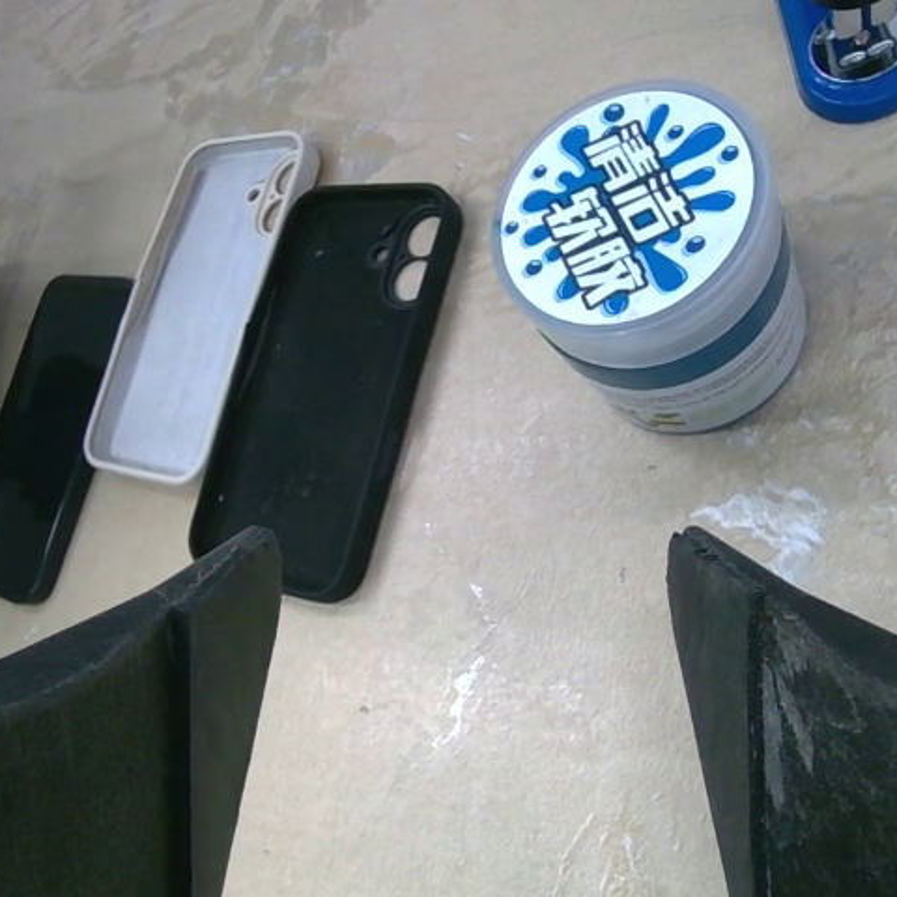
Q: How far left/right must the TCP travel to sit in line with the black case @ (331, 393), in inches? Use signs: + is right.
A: -2.0
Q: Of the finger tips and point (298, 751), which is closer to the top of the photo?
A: the finger tips
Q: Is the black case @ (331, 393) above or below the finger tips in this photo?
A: above
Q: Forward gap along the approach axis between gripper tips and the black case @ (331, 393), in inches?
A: 4.7
